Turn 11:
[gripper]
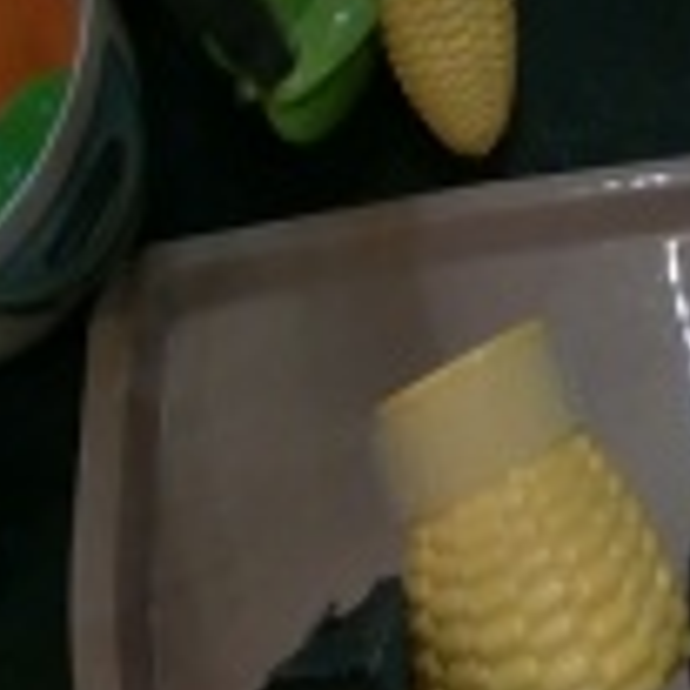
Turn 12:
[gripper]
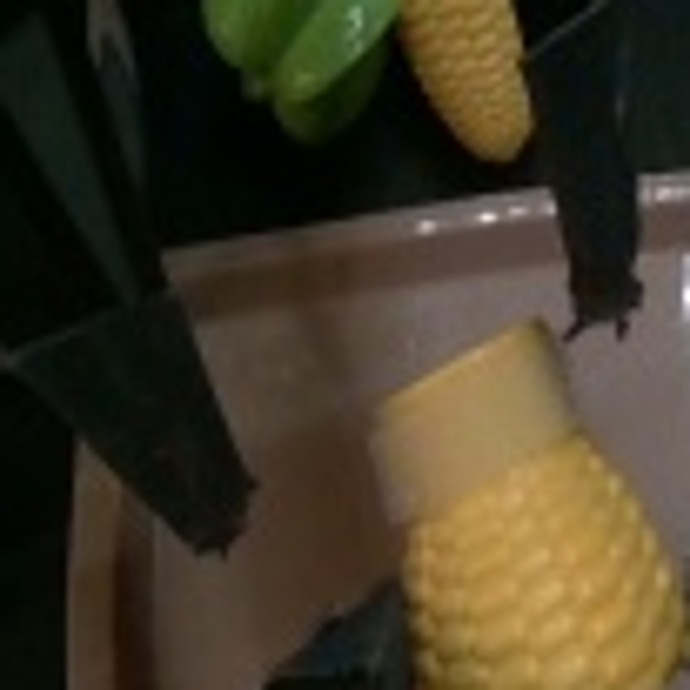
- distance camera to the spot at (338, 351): 29.1 centimetres
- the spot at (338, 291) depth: 29.4 centimetres
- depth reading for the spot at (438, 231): 28.5 centimetres
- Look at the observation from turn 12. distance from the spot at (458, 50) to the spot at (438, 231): 3.6 centimetres
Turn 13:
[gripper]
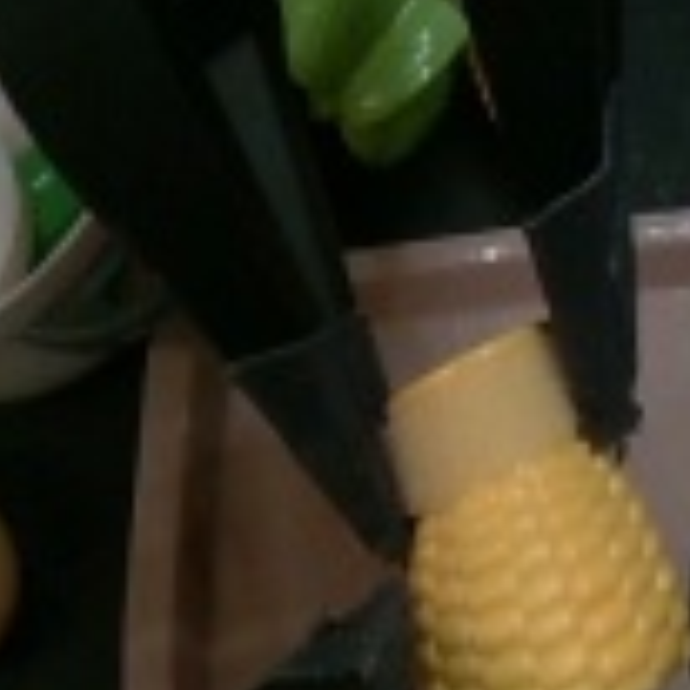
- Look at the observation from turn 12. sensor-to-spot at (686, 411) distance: 27.1 centimetres
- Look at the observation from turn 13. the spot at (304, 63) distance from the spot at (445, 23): 3.6 centimetres
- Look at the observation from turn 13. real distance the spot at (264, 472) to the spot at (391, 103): 8.0 centimetres
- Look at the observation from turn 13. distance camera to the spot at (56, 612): 28.9 centimetres
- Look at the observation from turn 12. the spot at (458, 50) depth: 27.3 centimetres
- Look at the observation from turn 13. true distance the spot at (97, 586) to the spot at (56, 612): 1.2 centimetres
